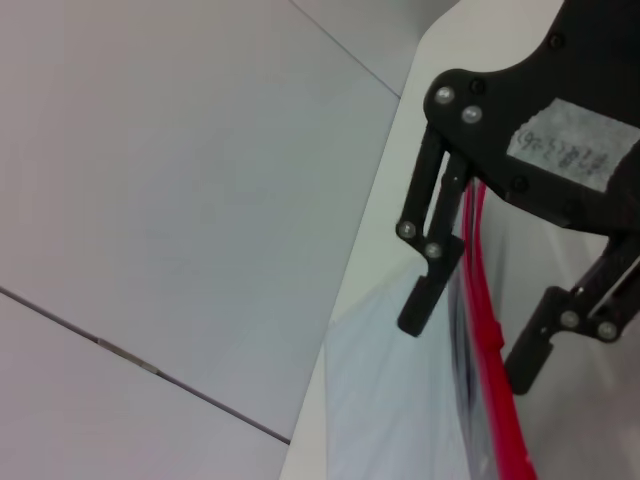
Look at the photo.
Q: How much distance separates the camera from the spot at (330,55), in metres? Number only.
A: 0.610
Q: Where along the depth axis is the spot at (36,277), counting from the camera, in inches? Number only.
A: 15.0
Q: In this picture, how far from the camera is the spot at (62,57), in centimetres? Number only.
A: 43.0
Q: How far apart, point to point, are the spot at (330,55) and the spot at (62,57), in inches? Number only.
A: 10.6
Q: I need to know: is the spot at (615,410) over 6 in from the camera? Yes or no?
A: Yes
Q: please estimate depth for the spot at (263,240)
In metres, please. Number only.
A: 0.496
